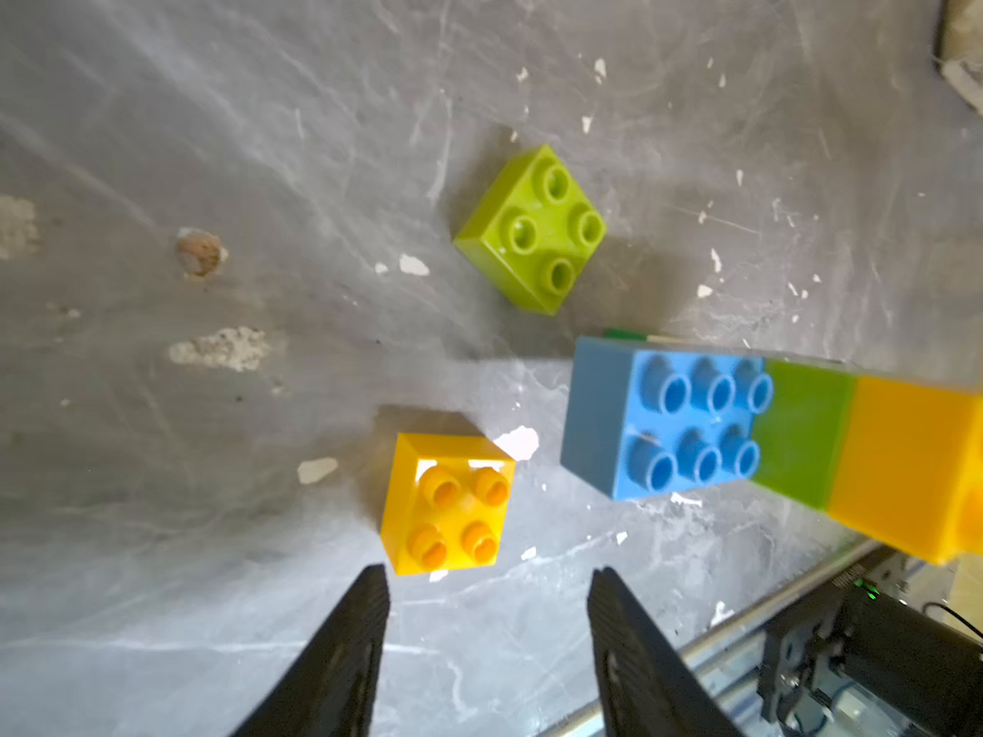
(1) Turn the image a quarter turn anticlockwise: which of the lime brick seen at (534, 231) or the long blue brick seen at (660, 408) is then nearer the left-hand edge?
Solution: The lime brick
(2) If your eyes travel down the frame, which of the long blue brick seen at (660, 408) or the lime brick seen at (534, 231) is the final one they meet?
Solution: The long blue brick
